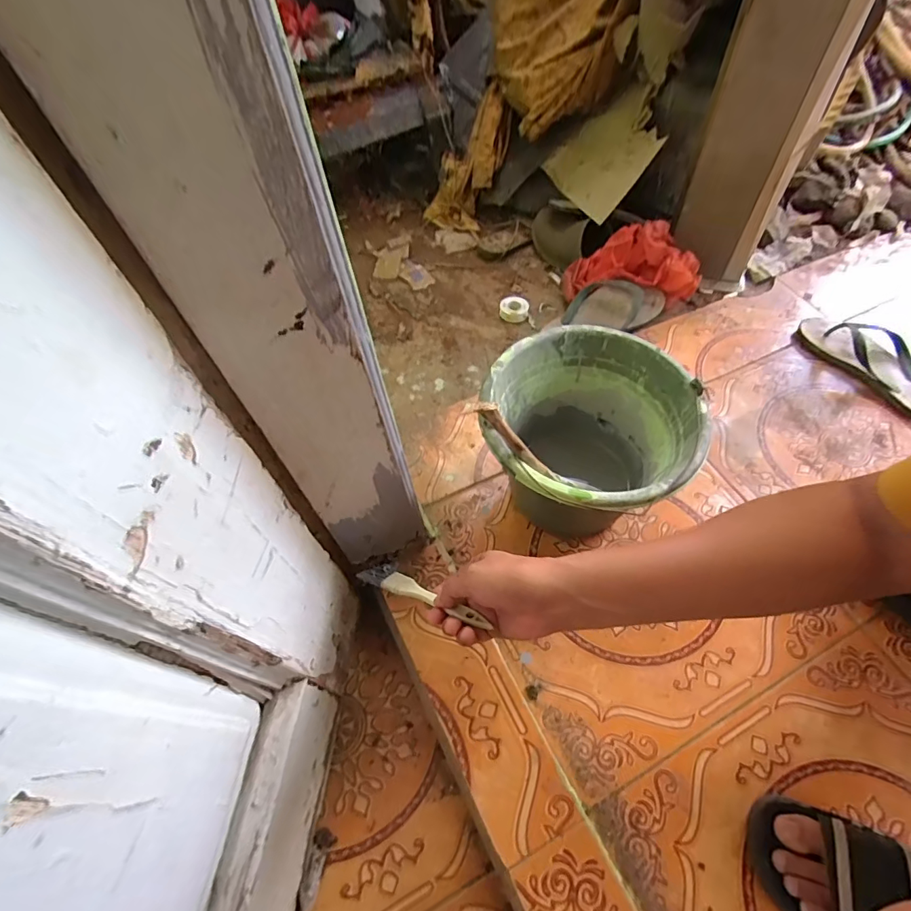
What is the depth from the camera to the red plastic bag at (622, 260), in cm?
83.0
